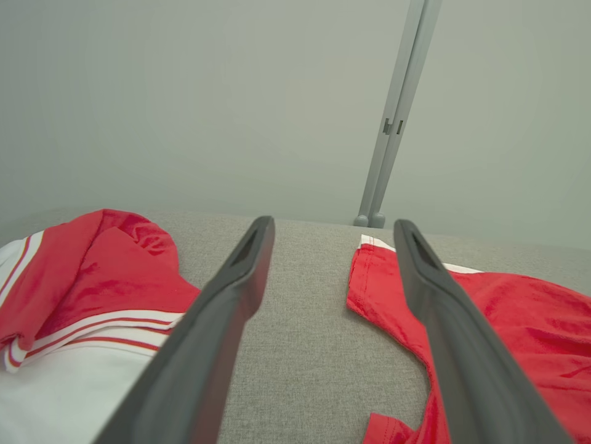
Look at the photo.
Is the spot at (381, 89) out past 9.8 in from the camera? Answer: yes
Do you think the spot at (324, 131) or the shorts at (546, 346) is closer to the camera? Answer: the shorts at (546, 346)
Compared with the spot at (411, 341), is the spot at (372, 106) closer to the camera? Answer: no
What is the distance between the camera and the spot at (462, 339)? Answer: 2.4 in
Checking: how far is the shorts at (546, 346) from the spot at (372, 106)? Answer: 20.9 in
From this vantage point, how far off is the spot at (383, 414)? Answer: 8.3 in
what depth is the spot at (288, 418) at Answer: 8.1 in
Measure the spot at (324, 131) to the spot at (462, 339), straight line. Answer: 24.9 in
